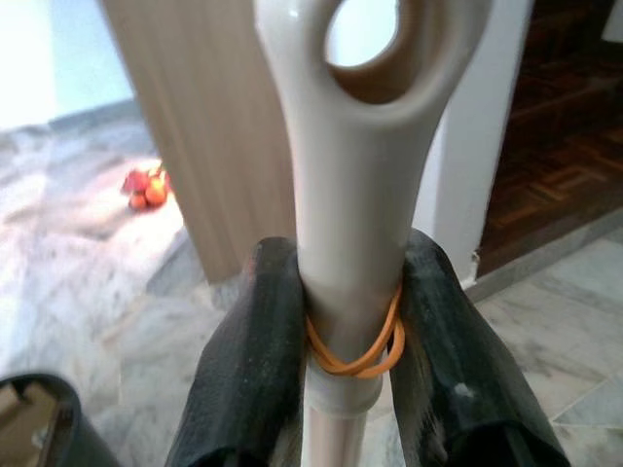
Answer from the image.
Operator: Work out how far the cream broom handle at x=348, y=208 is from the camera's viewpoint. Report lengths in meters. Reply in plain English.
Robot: The camera is separated from the cream broom handle at x=348, y=208 by 0.063 meters.
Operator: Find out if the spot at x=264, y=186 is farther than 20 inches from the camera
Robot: Yes
